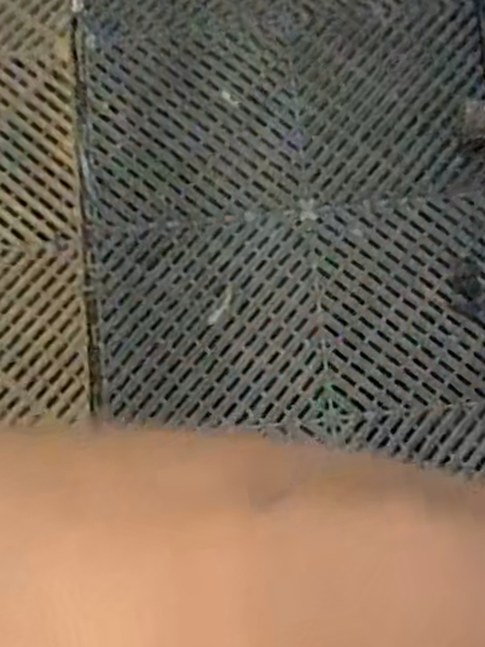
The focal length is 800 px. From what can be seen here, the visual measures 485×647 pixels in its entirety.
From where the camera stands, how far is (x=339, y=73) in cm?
78.8

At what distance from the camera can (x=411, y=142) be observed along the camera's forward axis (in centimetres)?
76.3

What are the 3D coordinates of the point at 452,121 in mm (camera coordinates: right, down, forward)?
(199, -191, 756)

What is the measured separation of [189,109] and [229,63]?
60 millimetres

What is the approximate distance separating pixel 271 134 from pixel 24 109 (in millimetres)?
239

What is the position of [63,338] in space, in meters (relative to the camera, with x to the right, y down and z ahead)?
(-0.160, 0.014, 0.744)

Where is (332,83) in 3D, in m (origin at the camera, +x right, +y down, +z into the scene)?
(0.088, -0.232, 0.785)

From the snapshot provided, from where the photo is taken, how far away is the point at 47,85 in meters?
0.81

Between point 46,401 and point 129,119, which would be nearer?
point 46,401

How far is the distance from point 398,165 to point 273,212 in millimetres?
127

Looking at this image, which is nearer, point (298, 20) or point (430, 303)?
point (430, 303)

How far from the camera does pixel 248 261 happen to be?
746mm

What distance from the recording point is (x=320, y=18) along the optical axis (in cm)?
80.3

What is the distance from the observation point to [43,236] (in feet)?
2.53

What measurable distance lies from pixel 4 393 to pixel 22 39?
351mm

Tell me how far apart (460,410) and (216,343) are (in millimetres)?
226

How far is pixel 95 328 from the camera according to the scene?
0.74 metres

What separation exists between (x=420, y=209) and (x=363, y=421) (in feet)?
0.68

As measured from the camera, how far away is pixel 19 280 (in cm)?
76.1

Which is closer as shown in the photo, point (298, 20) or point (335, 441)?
point (335, 441)

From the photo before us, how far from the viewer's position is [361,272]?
2.407 ft
